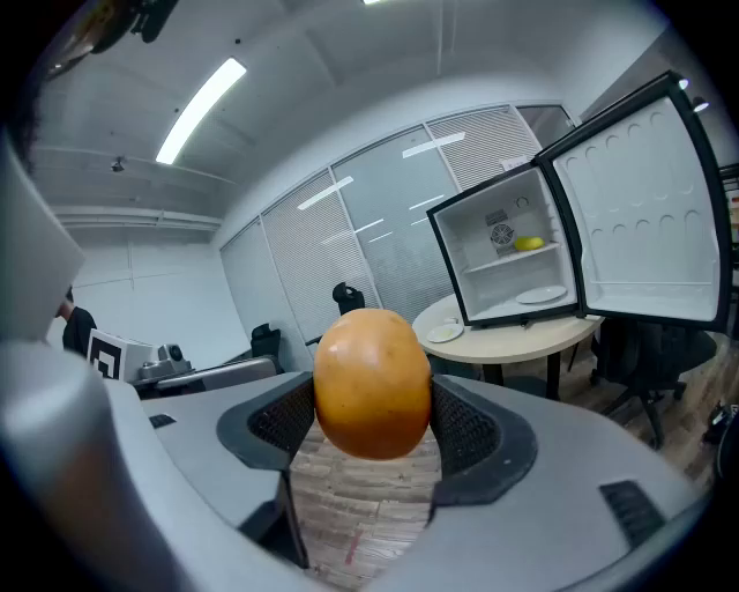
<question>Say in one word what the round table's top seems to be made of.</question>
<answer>Wood</answer>
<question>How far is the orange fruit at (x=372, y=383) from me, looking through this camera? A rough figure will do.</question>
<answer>I'd estimate 7 cm.</answer>
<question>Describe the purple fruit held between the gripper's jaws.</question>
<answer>The fruit held between the jaws is orange rather than purple, with a smooth, rounded shape.</answer>
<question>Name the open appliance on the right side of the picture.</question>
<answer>a mini fridge</answer>
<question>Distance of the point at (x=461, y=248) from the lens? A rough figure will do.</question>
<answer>It's about 68 cm away.</answer>
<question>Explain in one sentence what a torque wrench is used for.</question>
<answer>A torque wrench is used to tighten nuts and bolts to a specific torque.</answer>
